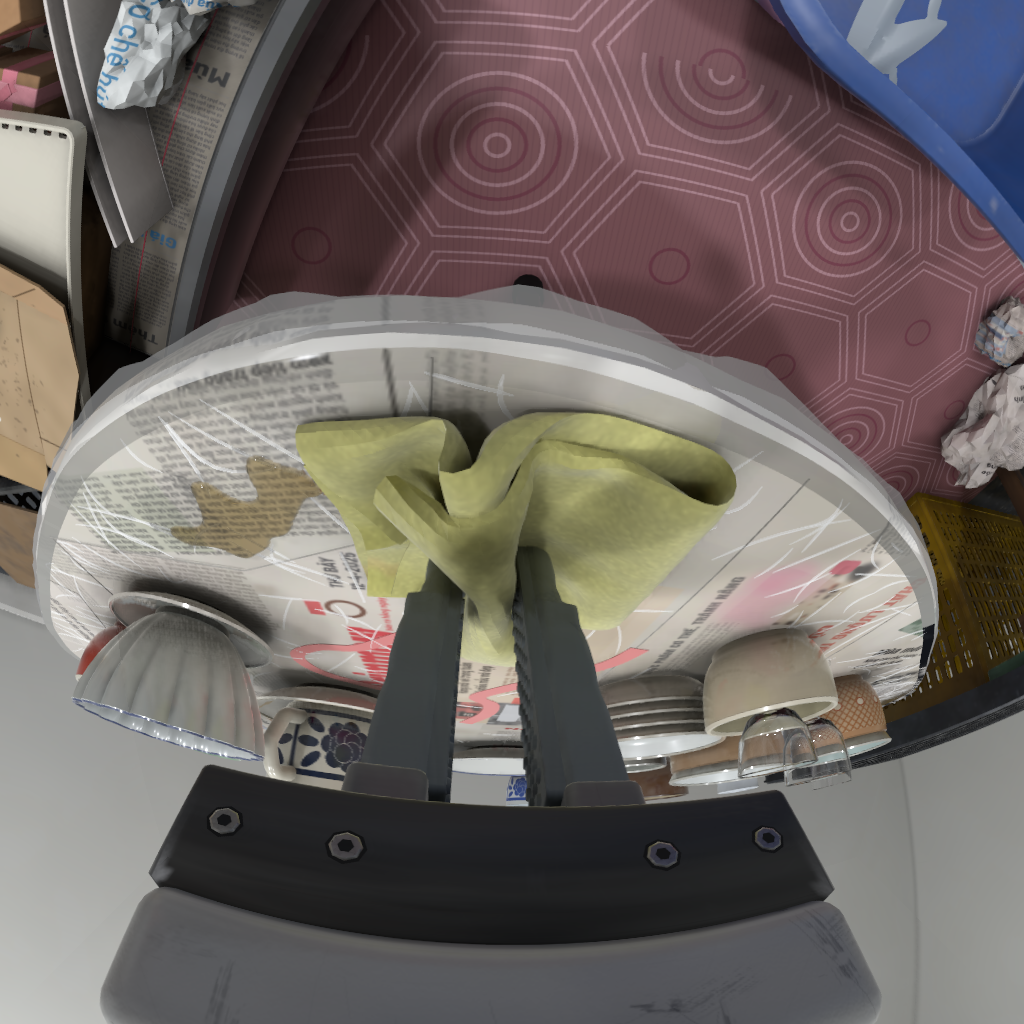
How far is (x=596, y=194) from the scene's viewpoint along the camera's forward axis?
332 millimetres

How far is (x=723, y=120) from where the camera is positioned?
271mm

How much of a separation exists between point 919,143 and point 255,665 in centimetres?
46.0

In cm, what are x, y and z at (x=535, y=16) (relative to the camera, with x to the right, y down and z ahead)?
(1.5, -32.1, 21.9)

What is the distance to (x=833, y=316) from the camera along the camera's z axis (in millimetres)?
401

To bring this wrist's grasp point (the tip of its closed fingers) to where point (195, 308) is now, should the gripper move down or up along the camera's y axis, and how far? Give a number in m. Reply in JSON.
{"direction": "up", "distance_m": 0.129}

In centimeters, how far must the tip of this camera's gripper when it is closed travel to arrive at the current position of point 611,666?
14.4

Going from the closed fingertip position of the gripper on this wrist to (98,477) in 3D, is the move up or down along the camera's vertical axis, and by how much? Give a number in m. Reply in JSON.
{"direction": "up", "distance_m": 0.030}

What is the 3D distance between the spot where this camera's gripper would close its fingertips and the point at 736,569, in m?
0.10

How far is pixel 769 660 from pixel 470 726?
0.925 ft

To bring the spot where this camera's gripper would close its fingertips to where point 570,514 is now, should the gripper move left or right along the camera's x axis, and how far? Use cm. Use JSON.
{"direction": "right", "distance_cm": 2.4}

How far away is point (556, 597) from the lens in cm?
13.3

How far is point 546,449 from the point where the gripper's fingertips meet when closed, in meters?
0.06

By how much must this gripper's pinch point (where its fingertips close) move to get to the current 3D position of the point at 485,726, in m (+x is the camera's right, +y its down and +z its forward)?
(-0.016, 0.170, 0.253)

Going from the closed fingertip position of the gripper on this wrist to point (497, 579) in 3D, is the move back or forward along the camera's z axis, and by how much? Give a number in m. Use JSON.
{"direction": "back", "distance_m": 0.046}

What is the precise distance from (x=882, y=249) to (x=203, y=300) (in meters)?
0.53

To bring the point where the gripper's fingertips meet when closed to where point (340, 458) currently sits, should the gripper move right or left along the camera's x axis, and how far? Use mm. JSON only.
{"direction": "left", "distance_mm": 34}

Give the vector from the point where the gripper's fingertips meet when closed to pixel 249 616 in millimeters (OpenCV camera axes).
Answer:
(-125, 35, 64)

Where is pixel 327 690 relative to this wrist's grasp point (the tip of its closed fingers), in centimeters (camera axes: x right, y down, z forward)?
(-11.4, 10.0, 14.0)

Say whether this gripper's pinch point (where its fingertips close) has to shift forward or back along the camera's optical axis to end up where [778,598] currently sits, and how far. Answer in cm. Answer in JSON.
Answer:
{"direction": "forward", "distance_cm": 4.1}
